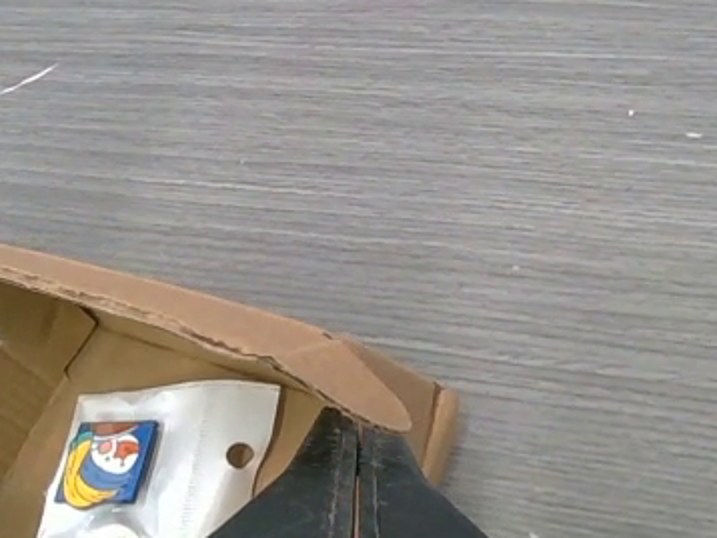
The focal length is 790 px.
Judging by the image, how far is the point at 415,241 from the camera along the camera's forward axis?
253 mm

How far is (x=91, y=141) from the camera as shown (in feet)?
0.995

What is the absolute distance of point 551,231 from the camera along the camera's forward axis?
24.6cm

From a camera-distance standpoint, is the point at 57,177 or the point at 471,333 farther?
the point at 57,177

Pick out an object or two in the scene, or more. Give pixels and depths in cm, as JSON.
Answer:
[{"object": "box", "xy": [31, 343], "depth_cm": 23.0}, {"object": "white packet", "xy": [159, 471], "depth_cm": 21.9}]

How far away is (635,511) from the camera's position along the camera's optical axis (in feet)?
0.647

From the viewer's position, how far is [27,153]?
30.7 centimetres

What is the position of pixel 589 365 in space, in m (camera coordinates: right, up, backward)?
(0.066, -0.027, -0.220)

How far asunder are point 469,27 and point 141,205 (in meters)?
0.137

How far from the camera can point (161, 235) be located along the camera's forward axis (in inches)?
10.77

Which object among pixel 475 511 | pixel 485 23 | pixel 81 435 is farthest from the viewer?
pixel 485 23

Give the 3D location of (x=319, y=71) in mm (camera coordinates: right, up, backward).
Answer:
(-14, 73, -300)

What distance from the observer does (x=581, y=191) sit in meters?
0.251

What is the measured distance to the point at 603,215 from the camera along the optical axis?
9.65 inches

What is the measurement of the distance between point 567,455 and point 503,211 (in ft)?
0.271

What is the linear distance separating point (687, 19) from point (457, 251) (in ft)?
0.400

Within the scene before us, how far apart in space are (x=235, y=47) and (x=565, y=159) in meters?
0.138

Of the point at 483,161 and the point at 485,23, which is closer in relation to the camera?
the point at 483,161
